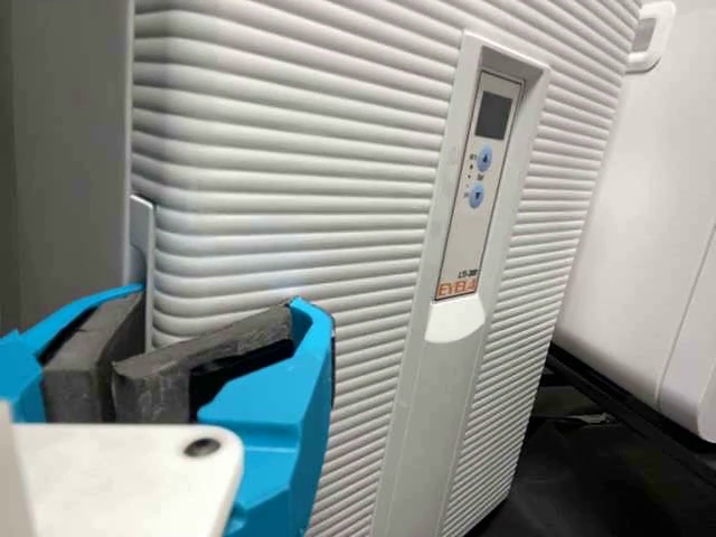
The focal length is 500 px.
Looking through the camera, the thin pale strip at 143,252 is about 7 in away.
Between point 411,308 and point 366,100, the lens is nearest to point 366,100.
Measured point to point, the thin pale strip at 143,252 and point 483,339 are 8 in apart.
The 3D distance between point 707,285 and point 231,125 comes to 12 in.
